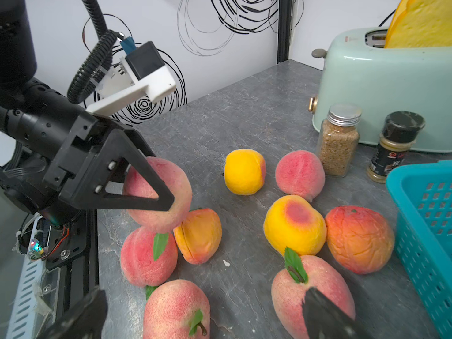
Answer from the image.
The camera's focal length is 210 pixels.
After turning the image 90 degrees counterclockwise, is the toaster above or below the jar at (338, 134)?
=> above
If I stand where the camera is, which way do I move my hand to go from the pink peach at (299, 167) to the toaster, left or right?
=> right
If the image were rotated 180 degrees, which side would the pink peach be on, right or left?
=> left
